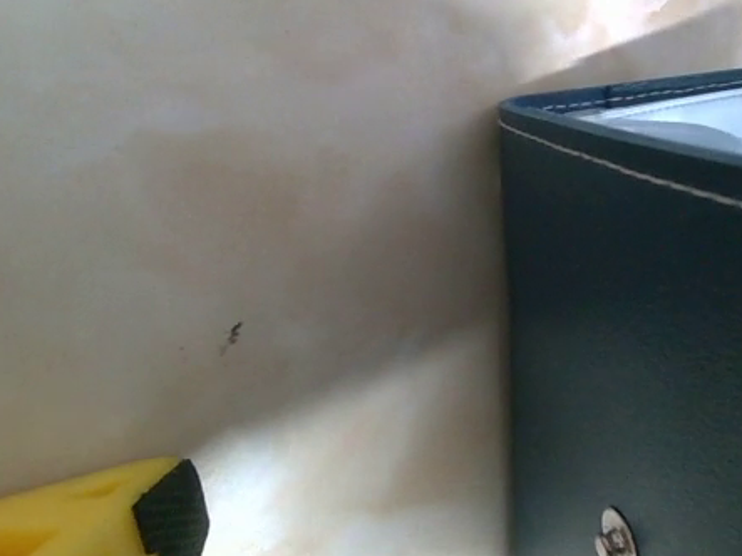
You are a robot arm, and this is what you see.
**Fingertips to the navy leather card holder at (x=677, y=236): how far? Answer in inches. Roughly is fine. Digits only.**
2

